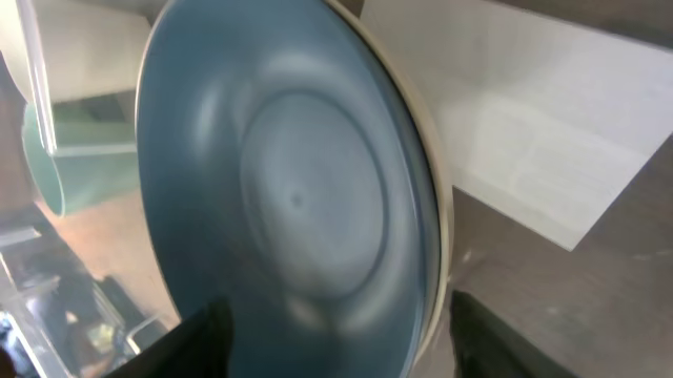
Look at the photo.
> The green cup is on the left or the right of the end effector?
left
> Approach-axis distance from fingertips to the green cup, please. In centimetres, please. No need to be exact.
16 centimeters
